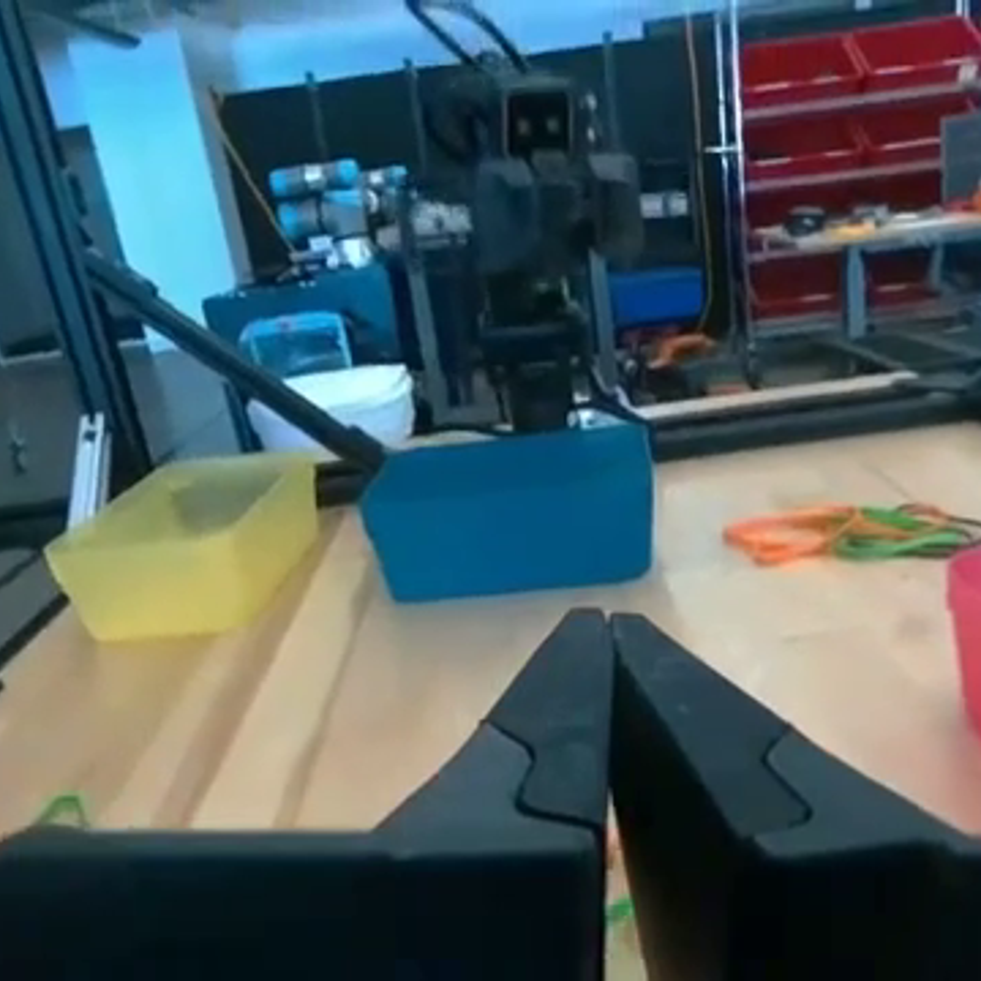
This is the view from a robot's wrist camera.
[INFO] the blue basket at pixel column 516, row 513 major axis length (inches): 6.9
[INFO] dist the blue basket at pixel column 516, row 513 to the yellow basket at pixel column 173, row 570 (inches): 8.4
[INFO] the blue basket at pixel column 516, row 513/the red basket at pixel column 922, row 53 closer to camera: blue basket
